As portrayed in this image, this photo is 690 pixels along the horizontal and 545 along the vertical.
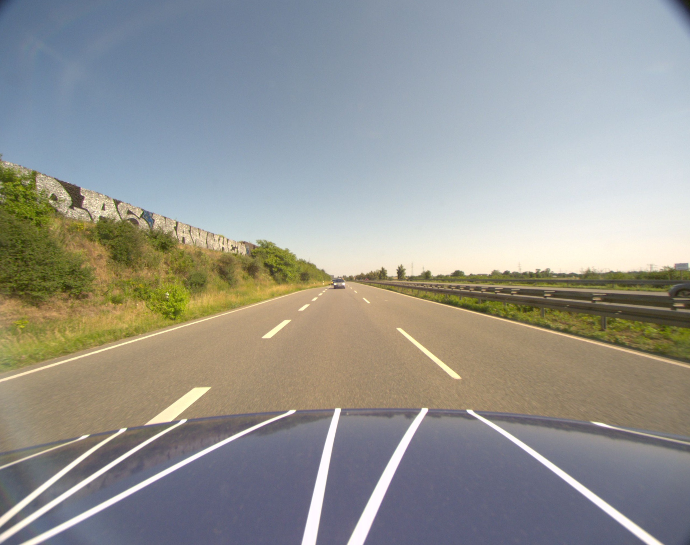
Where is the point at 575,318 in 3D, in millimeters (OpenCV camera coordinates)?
(7480, 1525, 8522)

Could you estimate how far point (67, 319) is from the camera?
359 inches

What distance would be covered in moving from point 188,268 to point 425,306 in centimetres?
1618

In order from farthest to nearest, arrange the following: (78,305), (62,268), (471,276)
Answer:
1. (471,276)
2. (78,305)
3. (62,268)

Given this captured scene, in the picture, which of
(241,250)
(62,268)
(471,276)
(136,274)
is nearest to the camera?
(62,268)

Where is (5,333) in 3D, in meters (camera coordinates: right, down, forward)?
(-10.00, 1.80, 7.22)

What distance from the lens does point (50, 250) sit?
891 cm

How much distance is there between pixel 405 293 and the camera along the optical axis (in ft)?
79.4

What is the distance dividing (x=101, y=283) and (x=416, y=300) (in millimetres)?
17580

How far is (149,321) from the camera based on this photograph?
963 centimetres

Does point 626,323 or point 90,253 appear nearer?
point 626,323

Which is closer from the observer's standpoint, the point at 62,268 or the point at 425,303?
the point at 62,268

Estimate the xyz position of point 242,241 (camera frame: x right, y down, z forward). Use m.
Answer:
(-16.77, -5.02, 41.48)

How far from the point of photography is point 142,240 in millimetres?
15196

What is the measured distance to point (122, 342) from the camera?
7.16m

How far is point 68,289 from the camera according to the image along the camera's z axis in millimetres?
9831

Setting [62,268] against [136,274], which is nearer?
[62,268]

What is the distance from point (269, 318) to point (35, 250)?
323 inches

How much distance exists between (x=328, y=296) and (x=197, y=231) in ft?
52.3

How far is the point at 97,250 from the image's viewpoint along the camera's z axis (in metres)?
13.4

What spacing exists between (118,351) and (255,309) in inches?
356

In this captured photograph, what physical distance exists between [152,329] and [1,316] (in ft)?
13.0

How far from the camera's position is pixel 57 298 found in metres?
9.40
